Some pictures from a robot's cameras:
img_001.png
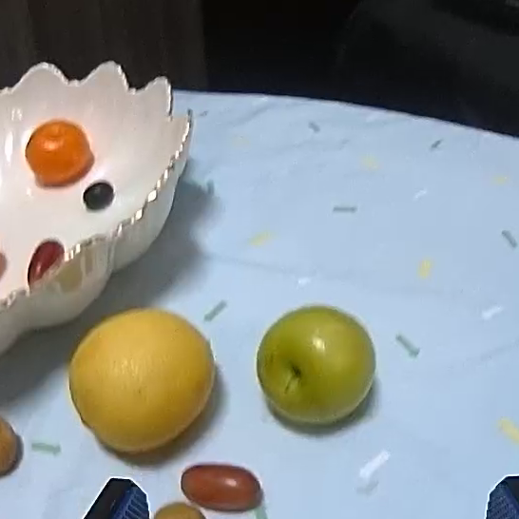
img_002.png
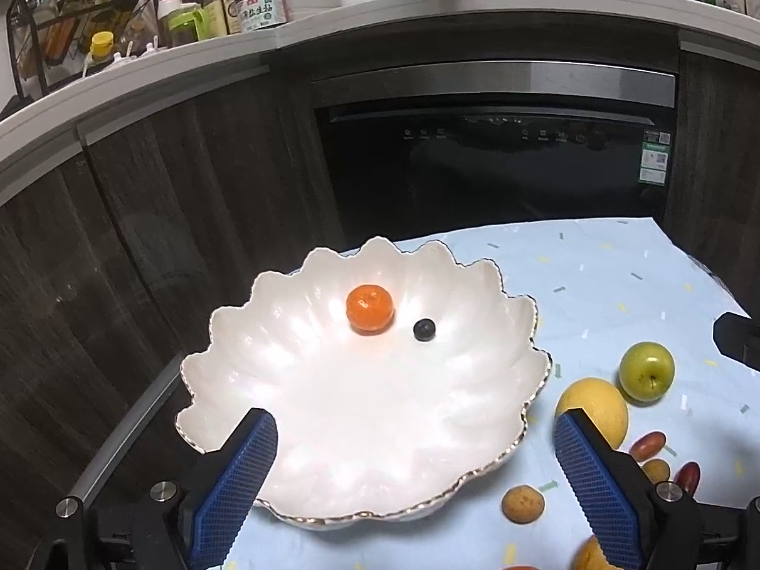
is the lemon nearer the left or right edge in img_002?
Right.

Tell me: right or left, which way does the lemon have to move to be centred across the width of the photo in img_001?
Right.

